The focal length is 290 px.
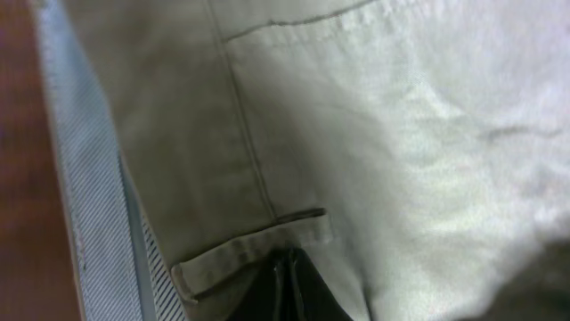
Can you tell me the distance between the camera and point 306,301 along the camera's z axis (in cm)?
6.1

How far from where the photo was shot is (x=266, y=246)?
102mm

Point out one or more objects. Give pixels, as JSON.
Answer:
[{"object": "pale blue inner waistband", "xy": [85, 178]}]
